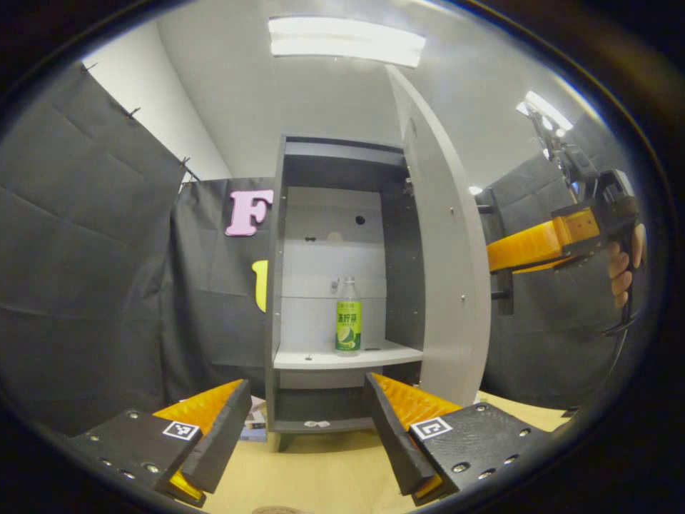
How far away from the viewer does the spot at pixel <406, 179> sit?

Approximately 62 cm.

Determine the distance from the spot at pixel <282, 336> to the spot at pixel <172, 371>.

Approximately 72 cm.

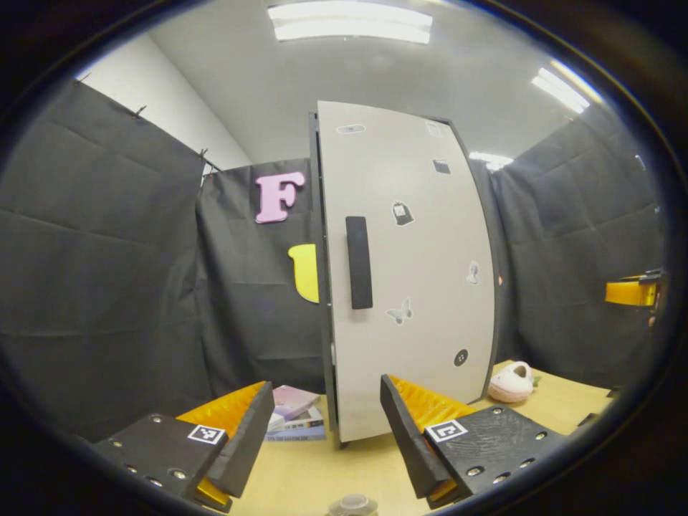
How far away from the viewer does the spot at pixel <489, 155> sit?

Approximately 236 cm.

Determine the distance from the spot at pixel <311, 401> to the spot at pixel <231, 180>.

Approximately 141 cm.

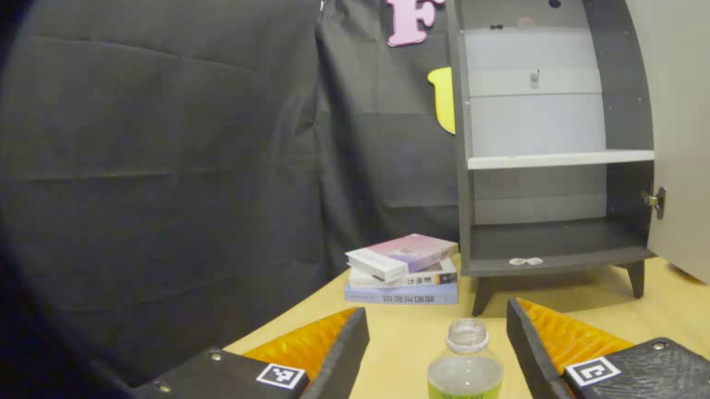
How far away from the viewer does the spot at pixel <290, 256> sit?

Approximately 114 cm.

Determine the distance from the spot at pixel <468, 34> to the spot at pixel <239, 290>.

Approximately 118 cm.

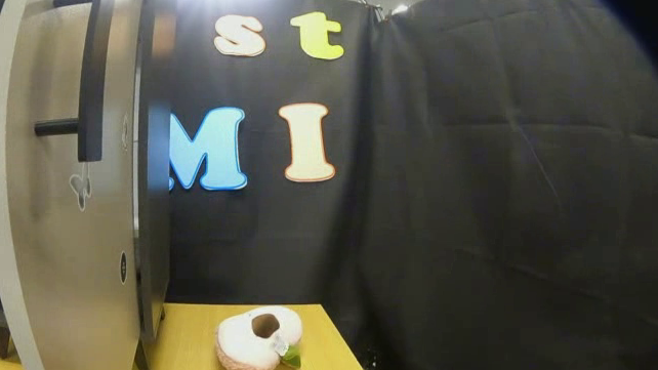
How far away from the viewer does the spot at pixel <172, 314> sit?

Approximately 75 cm.

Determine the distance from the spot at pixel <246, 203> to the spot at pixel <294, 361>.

Approximately 54 cm.

